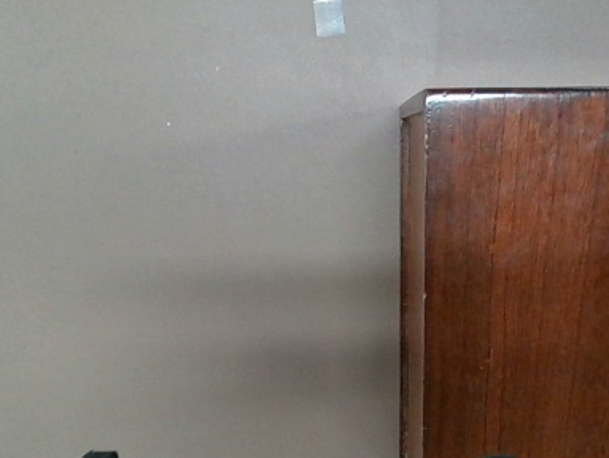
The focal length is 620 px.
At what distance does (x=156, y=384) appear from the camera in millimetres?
587

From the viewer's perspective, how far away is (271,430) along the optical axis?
0.585 m

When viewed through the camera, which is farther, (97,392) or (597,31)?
(97,392)

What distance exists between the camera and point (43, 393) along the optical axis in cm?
59.6

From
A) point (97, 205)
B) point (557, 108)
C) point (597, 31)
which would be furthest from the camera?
point (97, 205)

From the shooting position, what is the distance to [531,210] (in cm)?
33.0

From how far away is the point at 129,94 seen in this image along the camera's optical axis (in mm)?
548

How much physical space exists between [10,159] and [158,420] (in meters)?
0.275

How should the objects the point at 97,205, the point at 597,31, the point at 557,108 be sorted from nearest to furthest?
the point at 557,108 → the point at 597,31 → the point at 97,205

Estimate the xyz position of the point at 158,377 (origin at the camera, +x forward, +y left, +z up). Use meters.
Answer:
(0.585, 0.137, -0.140)

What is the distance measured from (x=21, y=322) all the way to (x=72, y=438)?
12.2 cm

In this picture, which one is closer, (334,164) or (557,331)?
(557,331)

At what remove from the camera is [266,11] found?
0.528 meters

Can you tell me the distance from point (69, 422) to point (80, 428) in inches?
0.48

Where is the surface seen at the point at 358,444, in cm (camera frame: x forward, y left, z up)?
(58.0, -5.2, -20.5)

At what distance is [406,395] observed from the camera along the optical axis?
1.661 feet

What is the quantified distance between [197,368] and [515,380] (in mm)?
326

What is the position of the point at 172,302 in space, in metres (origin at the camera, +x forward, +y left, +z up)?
(0.574, 0.121, -0.068)

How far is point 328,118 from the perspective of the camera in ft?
1.765

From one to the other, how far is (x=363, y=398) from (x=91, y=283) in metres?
0.273

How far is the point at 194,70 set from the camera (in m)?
0.541

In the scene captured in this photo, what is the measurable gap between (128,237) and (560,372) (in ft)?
1.270

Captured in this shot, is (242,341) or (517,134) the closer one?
(517,134)
